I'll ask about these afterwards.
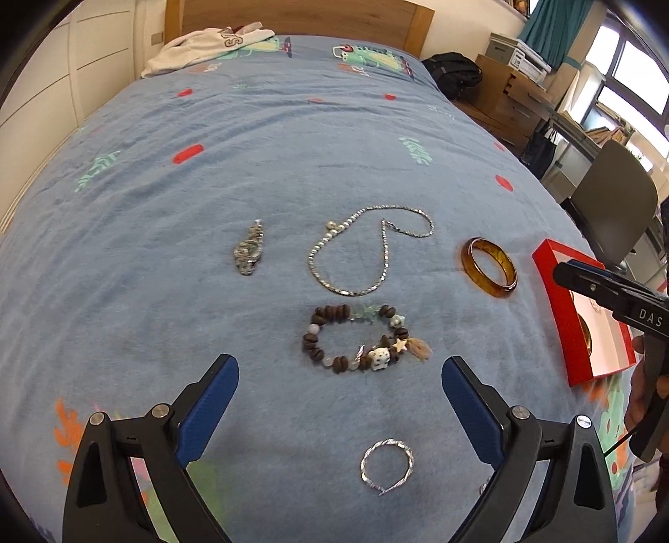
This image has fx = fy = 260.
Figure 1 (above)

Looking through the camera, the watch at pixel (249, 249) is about 20.6 cm away.
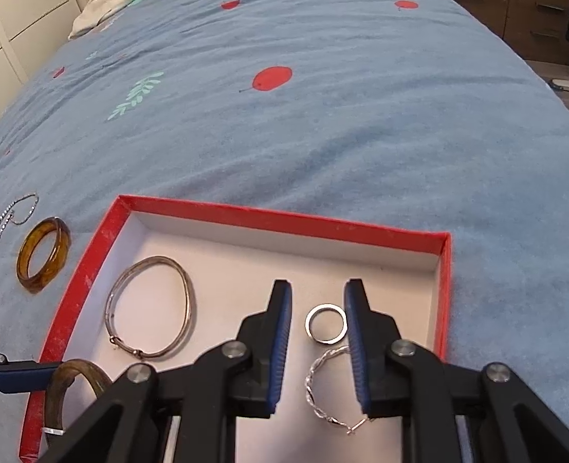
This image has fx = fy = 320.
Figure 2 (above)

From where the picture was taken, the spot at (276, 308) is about 10.1 cm away.
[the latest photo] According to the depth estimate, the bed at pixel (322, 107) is 25.2 cm from the camera.
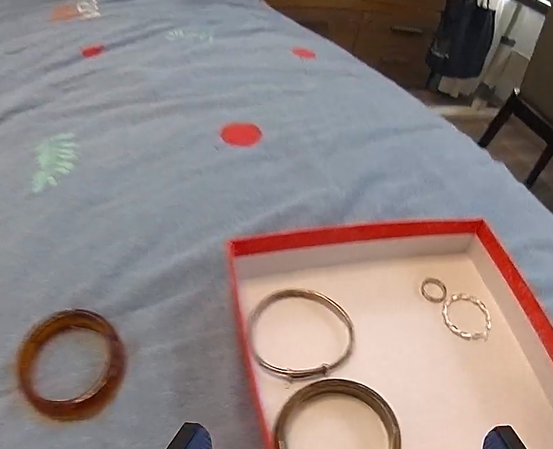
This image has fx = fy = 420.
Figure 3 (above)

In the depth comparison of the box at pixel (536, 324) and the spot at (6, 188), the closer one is the box at pixel (536, 324).
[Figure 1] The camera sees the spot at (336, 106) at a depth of 42.3 cm.
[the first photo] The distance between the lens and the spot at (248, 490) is 11.7 cm.
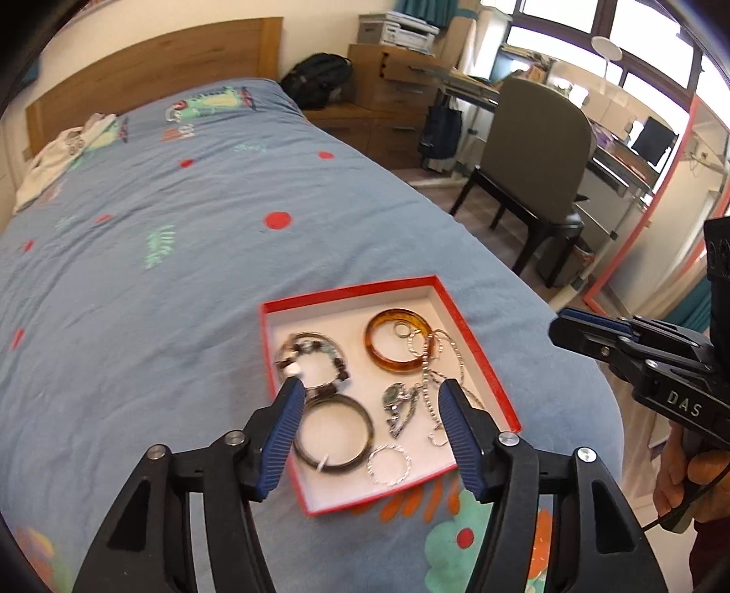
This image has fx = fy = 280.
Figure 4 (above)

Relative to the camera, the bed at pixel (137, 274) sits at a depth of 30.0 cm.
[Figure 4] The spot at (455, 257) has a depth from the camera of 42.2 cm.
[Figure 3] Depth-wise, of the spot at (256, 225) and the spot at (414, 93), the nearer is the spot at (256, 225).
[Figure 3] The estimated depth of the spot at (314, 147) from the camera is 43.6 cm.
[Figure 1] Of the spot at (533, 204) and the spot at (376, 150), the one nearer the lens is the spot at (376, 150).
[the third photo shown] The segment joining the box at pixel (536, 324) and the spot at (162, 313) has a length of 26.2 cm.
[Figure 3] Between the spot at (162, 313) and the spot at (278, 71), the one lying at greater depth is the spot at (278, 71).
